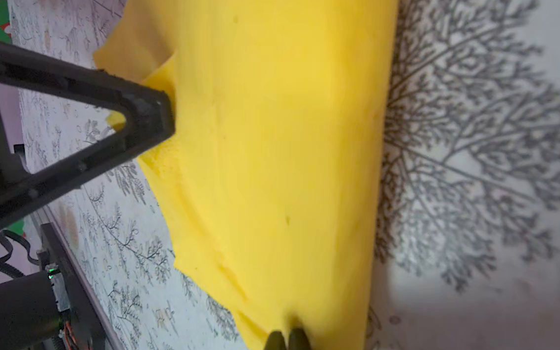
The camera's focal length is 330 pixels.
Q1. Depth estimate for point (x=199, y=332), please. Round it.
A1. 0.16 m

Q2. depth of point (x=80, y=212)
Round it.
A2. 0.29 m

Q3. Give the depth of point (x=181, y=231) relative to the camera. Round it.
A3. 0.14 m

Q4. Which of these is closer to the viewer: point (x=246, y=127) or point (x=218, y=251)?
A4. point (x=246, y=127)

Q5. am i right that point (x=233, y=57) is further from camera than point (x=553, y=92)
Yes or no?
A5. yes

